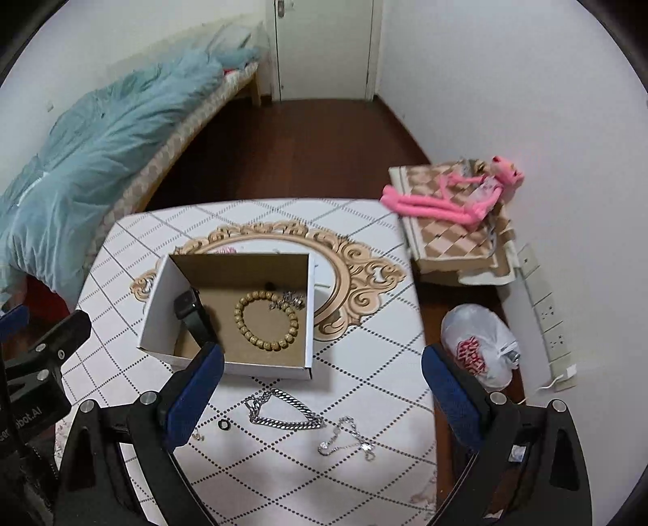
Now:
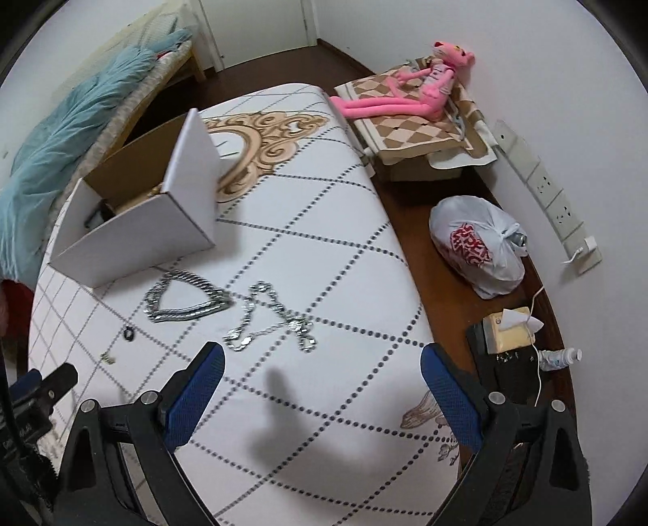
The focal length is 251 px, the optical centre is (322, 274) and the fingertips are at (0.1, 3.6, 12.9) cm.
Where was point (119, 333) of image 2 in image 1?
[211, 420]
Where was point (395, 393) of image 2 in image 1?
[410, 485]
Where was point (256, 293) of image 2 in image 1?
[342, 423]
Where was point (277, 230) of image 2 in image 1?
[360, 380]
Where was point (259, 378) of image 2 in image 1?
[335, 472]
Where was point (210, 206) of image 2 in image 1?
[311, 345]
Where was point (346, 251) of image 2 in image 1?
[403, 404]
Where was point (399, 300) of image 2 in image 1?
[426, 438]
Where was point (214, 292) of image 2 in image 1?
[311, 416]
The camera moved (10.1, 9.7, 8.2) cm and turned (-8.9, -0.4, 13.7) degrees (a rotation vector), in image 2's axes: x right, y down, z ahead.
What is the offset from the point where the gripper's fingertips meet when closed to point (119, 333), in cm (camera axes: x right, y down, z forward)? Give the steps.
Match in image 1: (211, 420)
Lens distortion: too large to triangulate
Depth by eye ≈ 16.9 cm
Right of the camera ≈ -18.7 cm
Down from the camera ≈ 5.4 cm
From the fingertips = (right, down, depth) - fingertips = (-18.7, 5.4, 16.9) - (0.1, 3.6, 12.9) = (-18.8, 1.8, 4.0) cm
Between the fingers? no
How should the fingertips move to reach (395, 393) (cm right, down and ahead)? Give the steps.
Match in image 1: (410, 485)
Lens distortion: too large to triangulate
Depth by eye ≈ 13.4 cm
Right of the camera ≈ 4.4 cm
Down from the camera ≈ 7.1 cm
From the fingertips = (right, down, depth) - fingertips = (4.4, 7.1, 13.4) - (0.1, 3.6, 12.9) = (4.3, 3.5, 0.5) cm
Between the fingers? no
